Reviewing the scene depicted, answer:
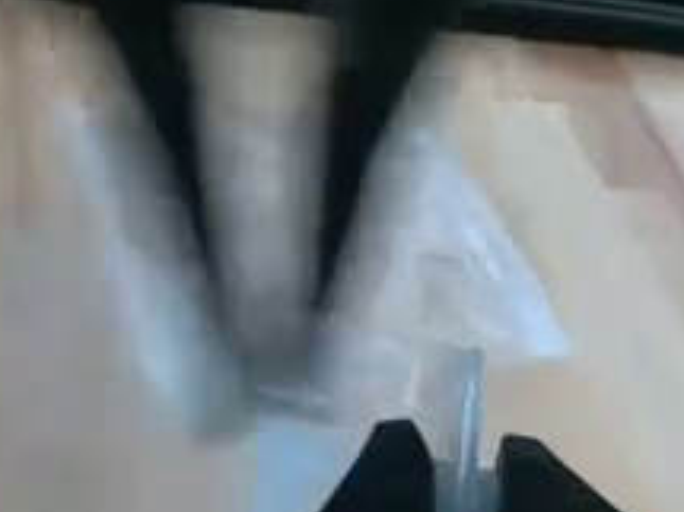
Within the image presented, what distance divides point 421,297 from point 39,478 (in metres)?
0.16

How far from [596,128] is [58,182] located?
262 millimetres

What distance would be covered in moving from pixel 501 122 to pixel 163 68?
0.38 m

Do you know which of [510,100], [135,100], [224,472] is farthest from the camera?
[510,100]

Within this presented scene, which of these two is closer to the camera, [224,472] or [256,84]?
[224,472]

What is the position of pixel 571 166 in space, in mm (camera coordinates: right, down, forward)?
(106, -41, 478)

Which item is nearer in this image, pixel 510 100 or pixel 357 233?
pixel 357 233

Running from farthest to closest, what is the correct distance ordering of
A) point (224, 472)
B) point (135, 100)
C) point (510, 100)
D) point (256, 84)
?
point (510, 100), point (256, 84), point (224, 472), point (135, 100)

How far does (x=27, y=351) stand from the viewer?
0.33m

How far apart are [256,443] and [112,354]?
0.06 meters

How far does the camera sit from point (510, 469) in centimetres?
9.3

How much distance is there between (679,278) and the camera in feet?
1.43

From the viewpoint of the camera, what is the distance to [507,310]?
1.299ft

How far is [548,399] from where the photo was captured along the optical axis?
0.37 meters

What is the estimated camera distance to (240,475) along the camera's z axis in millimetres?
313

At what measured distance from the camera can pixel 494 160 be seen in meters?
0.47

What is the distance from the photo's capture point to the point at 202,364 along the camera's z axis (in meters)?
0.34

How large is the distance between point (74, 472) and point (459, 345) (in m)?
0.15

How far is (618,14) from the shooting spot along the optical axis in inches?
22.32

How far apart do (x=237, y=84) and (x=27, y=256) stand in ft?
0.47

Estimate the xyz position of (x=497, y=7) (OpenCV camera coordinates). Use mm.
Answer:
(82, -129, 543)

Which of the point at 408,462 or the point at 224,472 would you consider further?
the point at 224,472

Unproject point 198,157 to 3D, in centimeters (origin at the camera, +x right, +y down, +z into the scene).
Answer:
(-1.8, -1.3, 13.3)
